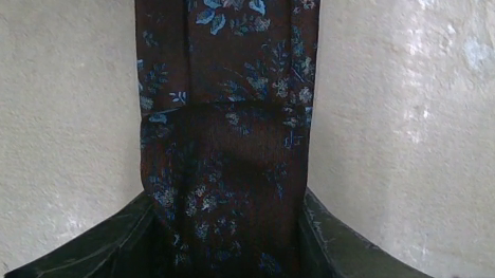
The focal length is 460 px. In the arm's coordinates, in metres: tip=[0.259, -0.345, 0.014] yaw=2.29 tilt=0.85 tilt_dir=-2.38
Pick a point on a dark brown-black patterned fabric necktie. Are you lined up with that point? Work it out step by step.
Dark brown-black patterned fabric necktie: at (228, 20)
Where the gripper would land if lowered vertically: (232, 187)
Gap right in the image ≈ -0.001 m
Gap up in the image ≈ 0.053 m
Image right, in the arm's axes = (cos(yaw), sin(yaw)) = (cos(2.29), sin(2.29)) = (-0.659, 0.752)
Image up, in the arm's axes = (-sin(yaw), cos(yaw)) = (-0.752, -0.659)
Move = gap right × image right + gap up × image up = -0.001 × (-0.659, 0.752) + 0.053 × (-0.752, -0.659) = (-0.039, -0.036) m
New position = tip + move = (0.259, -0.345) + (-0.039, -0.036) = (0.220, -0.381) m
Distance to move = √((-0.039)² + (-0.036)²) = 0.053 m
Lined up (within 0.02 m)? 0.053 ≥ 0.02, so no
